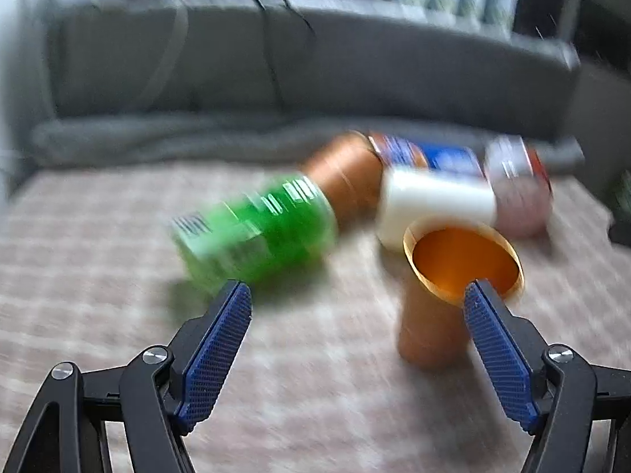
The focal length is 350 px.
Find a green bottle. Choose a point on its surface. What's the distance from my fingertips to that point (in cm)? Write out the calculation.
Where the fingertips would meet: at (357, 283), depth ≈ 13.1 cm
Green bottle: at (249, 238), depth ≈ 23.4 cm
Ahead = object depth - fingertip depth = 23.4 - 13.1 = 10.3 cm
Right of the fingertips ≈ -7.5 cm
Down from the fingertips ≈ -0.2 cm
Total distance = sqrt(ahead^2 + right^2 + down^2) = sqrt(10.3^2 + (-7.5)^2 + (-0.2)^2) = 12.7 cm
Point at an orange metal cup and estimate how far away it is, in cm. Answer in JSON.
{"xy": [448, 254], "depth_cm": 22.3}
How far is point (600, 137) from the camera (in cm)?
59.3
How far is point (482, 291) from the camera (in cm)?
10.5
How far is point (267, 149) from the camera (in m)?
0.407
